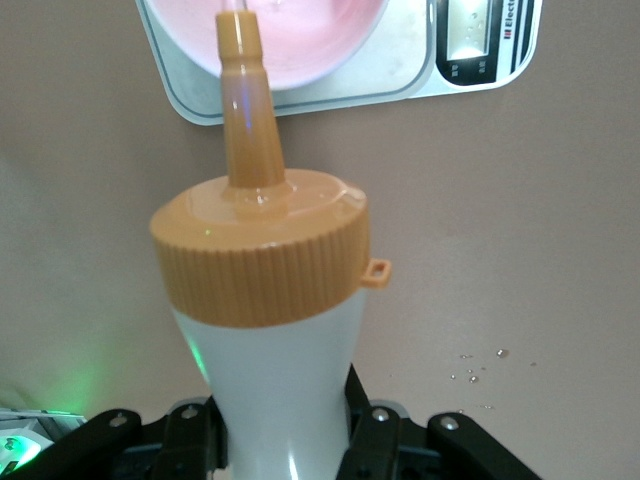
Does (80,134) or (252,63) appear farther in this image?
(80,134)

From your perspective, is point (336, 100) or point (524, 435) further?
point (524, 435)

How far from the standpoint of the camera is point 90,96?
25.6cm

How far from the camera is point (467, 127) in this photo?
0.809 ft

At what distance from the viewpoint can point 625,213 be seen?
0.268 m

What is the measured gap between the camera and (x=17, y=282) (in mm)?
354

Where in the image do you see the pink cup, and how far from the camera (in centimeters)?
(301, 40), 17.6 centimeters

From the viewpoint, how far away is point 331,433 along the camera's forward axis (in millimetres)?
115

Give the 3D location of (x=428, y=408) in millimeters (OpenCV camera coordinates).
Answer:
(110, 173, 400)

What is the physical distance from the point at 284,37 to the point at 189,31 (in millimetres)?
70

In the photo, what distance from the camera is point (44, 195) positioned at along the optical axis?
0.300m

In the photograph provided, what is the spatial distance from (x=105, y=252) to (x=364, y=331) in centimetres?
23.5

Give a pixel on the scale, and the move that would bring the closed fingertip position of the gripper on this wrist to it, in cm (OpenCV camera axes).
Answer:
(400, 76), offset (5.1, -14.6, 3.7)

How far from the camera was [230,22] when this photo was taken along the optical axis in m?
0.081

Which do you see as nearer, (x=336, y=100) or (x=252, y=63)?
(x=252, y=63)

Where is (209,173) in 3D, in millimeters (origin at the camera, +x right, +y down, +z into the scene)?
(-82, -49, 280)

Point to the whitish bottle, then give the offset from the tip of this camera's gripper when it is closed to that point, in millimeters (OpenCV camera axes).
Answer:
(265, 380), offset (-3, -26, -71)

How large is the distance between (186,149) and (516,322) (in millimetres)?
299

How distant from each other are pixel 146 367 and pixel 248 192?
0.386 m

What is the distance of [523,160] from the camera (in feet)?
0.835
